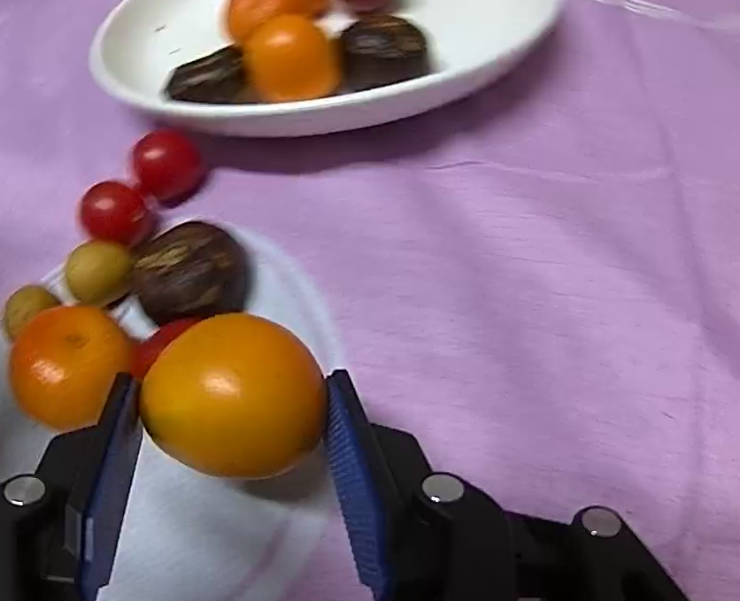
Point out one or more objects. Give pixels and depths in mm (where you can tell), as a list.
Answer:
- dark brown fruit (188, 271): 166 mm
- red tomato (159, 348)
- mandarin (65, 366): 138 mm
- purple cloth (641, 247): 173 mm
- large orange fruit (234, 393): 102 mm

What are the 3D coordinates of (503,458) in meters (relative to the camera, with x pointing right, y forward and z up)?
(0.038, 0.142, -0.043)

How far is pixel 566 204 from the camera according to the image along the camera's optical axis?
0.189m

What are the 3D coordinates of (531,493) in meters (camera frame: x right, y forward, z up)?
(0.045, 0.135, -0.051)

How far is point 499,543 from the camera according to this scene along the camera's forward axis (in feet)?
0.236

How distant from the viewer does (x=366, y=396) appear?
0.159 meters

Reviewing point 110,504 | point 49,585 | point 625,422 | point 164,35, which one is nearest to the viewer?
point 49,585

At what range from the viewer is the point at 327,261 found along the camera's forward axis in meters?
0.187

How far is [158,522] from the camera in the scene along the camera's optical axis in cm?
14.1

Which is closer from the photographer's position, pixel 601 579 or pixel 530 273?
pixel 601 579

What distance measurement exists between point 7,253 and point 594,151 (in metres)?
0.260

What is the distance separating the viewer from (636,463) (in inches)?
5.29

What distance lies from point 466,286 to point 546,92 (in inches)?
4.42

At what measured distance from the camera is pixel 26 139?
0.844 feet

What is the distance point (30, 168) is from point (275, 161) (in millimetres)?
141

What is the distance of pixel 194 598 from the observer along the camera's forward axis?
12.8 centimetres

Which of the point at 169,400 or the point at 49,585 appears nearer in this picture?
the point at 49,585
